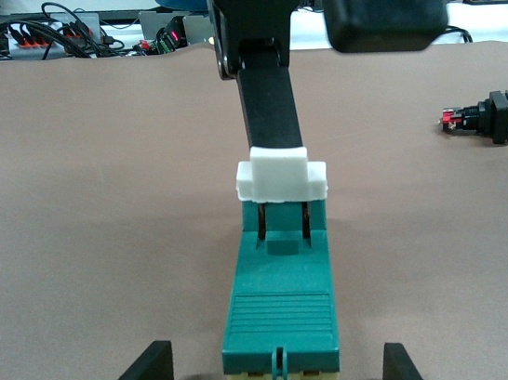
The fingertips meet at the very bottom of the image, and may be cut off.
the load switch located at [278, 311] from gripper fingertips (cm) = 3.6
